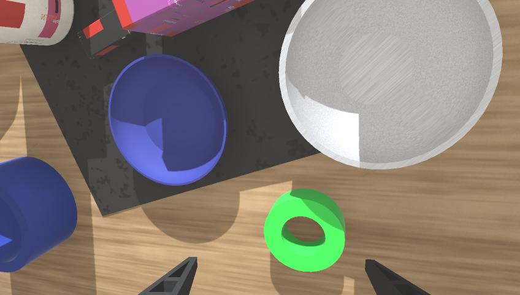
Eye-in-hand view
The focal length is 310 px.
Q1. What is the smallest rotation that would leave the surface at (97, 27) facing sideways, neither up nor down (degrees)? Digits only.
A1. 90

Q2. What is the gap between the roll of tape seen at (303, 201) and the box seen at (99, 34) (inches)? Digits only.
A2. 6

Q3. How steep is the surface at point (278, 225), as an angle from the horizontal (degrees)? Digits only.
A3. 0

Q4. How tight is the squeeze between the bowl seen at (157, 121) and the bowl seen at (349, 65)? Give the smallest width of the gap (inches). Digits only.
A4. 2

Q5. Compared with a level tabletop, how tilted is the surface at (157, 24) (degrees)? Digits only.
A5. 90

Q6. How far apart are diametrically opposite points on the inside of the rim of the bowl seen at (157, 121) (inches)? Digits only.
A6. 4

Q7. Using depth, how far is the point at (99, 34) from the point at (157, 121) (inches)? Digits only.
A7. 3

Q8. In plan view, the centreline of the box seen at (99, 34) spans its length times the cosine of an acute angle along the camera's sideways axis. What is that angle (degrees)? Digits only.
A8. 23

